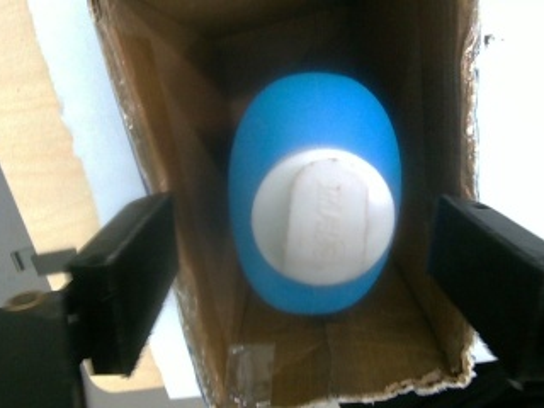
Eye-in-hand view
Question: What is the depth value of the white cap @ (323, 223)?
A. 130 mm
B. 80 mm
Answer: B.

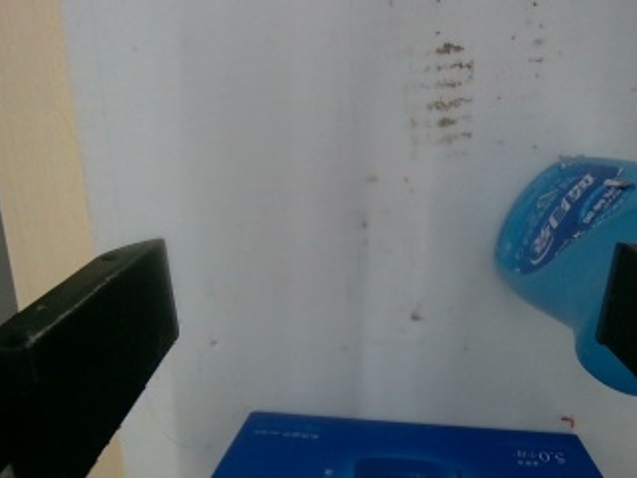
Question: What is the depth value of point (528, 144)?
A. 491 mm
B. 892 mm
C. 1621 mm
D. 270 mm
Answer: D.

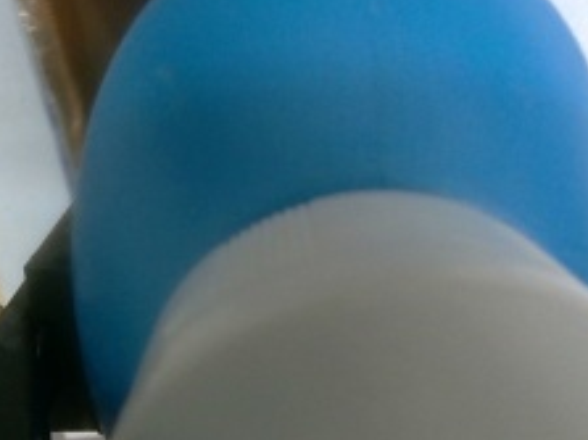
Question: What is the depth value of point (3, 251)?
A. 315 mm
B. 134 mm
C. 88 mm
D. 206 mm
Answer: A.

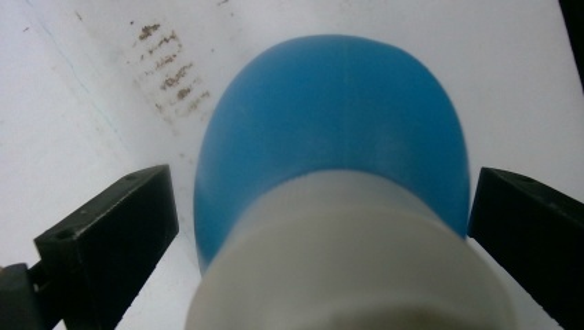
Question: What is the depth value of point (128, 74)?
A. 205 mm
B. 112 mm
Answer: A.

